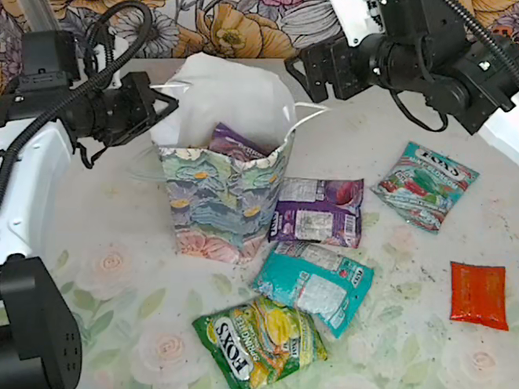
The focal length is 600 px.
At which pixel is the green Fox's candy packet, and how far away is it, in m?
(264, 335), 0.845 m
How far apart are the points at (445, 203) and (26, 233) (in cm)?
68.2
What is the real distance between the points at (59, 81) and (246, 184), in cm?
26.6
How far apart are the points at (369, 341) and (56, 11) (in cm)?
85.6
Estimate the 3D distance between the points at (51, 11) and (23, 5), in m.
0.065
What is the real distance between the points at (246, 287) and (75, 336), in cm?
44.1
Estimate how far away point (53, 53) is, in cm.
66.6
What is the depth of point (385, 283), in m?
0.935
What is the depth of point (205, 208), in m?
0.870
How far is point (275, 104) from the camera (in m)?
0.919
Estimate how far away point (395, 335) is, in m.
0.881
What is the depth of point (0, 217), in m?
0.494
